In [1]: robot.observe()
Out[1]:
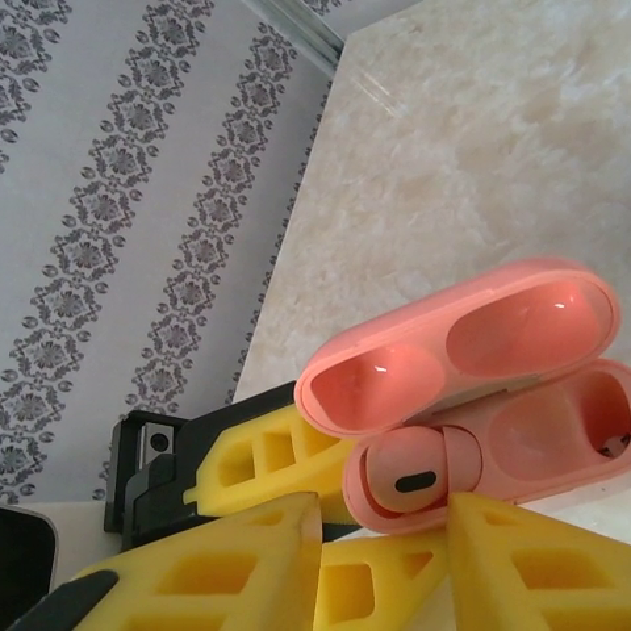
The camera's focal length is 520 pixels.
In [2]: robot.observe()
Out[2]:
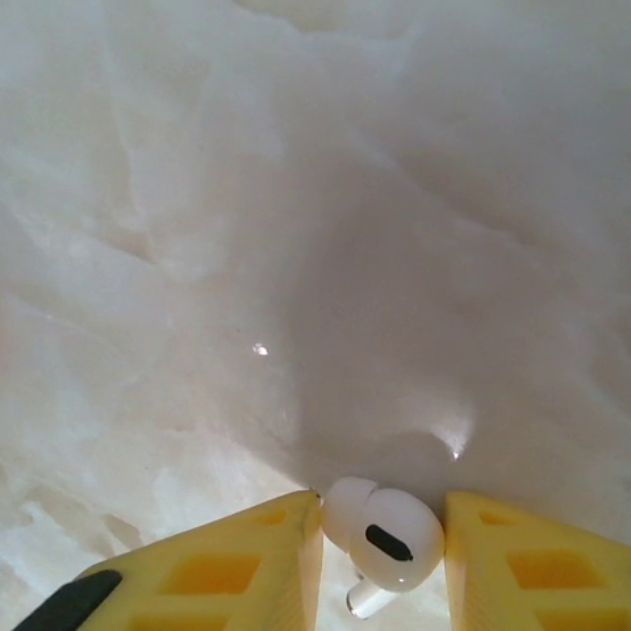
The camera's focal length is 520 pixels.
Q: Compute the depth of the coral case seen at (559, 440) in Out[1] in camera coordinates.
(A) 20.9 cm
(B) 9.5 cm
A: (B)
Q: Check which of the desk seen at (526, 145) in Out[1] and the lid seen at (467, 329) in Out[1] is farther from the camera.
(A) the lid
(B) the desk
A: (B)
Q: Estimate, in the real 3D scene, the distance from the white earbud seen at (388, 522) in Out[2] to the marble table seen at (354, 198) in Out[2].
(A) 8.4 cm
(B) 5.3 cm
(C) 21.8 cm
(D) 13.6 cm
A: (B)
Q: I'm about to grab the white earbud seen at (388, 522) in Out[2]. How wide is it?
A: 1.8 cm
